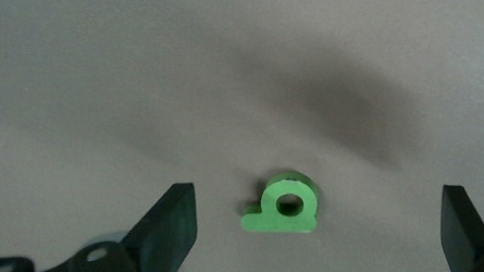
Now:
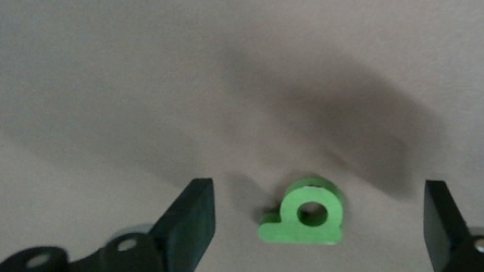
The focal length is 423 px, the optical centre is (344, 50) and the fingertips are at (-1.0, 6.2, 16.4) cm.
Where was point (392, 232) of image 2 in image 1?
[362, 221]
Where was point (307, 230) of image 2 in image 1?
[285, 220]
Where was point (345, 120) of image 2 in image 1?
[331, 109]
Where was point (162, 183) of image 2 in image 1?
[153, 170]
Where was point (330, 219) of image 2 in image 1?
[305, 209]
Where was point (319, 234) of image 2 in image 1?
[296, 223]
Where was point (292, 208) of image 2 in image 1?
[271, 199]
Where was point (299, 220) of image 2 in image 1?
[278, 210]
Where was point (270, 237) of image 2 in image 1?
[252, 227]
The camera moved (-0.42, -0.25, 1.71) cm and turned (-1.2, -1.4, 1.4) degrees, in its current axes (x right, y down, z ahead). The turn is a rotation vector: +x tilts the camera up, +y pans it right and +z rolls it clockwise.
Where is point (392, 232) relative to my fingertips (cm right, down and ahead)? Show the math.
In image 1: (362, 221)
Lens distortion: small
With the camera's turn undone = (362, 221) rotated by (1.2, 1.4, -1.4) degrees = (376, 210)
Shift in y = 210 - 232 = -22 px
Pixels from centre = 210 - 50 = 160 px
Depth = (focal length * move down - pixels from centre * move ahead) / shift = (423 * (-0.25) - 160 * 1.71) / (-22) = (-105.75 - 273.6) / (-22) = -379.35 / (-22) = 17.2 cm
Right of the camera = (x - centre x) * depth / focal length = (392 - 344) * 17.2 / 423 = 2.0 cm
Down from the camera = (y - centre y) * depth / focal length = (232 - 50) * 17.2 / 423 = 7.4 cm
From the fingertips = (right, down, depth) - fingertips = (2.0, 7.4, 17.2) - (-1.0, 6.2, 16.4) = (3.0, 1.2, 0.8) cm
Between the fingers? maybe
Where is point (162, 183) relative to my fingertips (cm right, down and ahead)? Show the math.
In image 1: (153, 170)
Lens distortion: small
With the camera's turn undone = (153, 170) rotated by (1.2, 1.4, -1.4) degrees = (169, 164)
Shift in y = 164 - 183 = -19 px
Pixels from centre = 164 - 50 = 114 px
Depth = (focal length * move down - pixels from centre * move ahead) / shift = (423 * (-0.25) - 114 * 1.71) / (-19) = (-105.75 - 194.94) / (-19) = -300.69 / (-19) = 15.8 cm
Right of the camera = (x - centre x) * depth / focal length = (162 - 344) * 15.8 / 423 = -6.8 cm
Down from the camera = (y - centre y) * depth / focal length = (183 - 50) * 15.8 / 423 = 5.0 cm
From the fingertips = (right, down, depth) - fingertips = (-6.8, 5.0, 15.8) - (-1.0, 6.2, 16.4) = (-5.8, -1.2, -0.6) cm
Between the fingers? no
